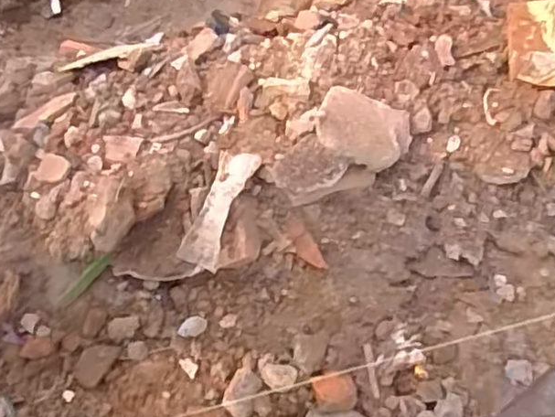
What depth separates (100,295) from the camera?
0.857 metres

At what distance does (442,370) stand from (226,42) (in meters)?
0.575

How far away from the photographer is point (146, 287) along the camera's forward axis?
861mm

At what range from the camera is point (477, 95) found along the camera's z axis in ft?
2.908

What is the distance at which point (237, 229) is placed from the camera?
32.01 inches

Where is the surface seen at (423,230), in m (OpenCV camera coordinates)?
(0.209, 0.029, 0.892)

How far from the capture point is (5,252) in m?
0.822

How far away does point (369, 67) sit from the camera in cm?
89.1

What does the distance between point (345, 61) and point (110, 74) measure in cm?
37.4

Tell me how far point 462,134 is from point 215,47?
1.304 feet

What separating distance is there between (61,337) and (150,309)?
0.124 m

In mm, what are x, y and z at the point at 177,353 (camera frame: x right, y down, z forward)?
(-134, 190, 838)

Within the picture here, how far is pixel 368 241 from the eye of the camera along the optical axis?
2.885ft

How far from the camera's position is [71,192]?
80.8cm

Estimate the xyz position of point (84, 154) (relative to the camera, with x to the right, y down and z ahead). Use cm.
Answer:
(-26.8, -7.8, 84.4)

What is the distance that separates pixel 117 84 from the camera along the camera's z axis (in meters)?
0.957

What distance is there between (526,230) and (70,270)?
65.3 centimetres

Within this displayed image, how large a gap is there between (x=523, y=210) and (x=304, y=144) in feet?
1.126
